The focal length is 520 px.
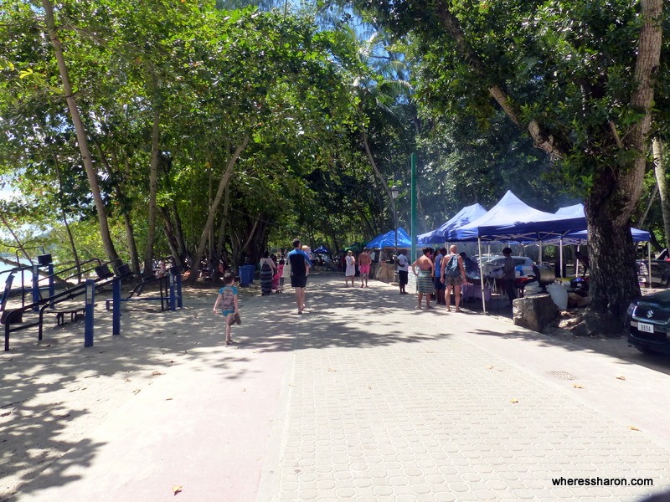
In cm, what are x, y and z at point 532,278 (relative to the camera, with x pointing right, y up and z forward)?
(554, -76, 1462)

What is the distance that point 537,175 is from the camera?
2384 centimetres

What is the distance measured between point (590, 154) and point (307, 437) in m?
7.41

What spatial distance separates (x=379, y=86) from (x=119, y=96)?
10.8m

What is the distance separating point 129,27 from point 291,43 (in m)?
4.50

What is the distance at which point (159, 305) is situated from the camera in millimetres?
15008

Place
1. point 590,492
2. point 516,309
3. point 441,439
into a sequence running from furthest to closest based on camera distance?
point 516,309 > point 441,439 > point 590,492

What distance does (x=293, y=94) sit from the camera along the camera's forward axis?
16266 mm

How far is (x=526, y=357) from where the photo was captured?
7.73 m

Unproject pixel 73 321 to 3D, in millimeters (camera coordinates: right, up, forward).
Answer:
(-5796, -1567, 11531)

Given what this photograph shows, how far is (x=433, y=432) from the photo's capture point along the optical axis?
4.54m

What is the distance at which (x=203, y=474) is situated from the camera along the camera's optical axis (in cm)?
380

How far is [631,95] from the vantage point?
28.4 ft

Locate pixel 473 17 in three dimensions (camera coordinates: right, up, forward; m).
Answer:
(2.98, 5.04, 11.20)

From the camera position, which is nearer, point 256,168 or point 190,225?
point 256,168

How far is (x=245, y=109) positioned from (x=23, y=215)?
13.4m

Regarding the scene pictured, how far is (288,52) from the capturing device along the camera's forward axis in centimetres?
1497

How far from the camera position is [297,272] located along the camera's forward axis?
469 inches

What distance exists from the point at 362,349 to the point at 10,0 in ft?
41.0

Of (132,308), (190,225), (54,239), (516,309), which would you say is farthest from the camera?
(54,239)

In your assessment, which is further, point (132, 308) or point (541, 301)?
point (132, 308)

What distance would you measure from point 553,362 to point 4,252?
115 feet

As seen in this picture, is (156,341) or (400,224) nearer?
(156,341)
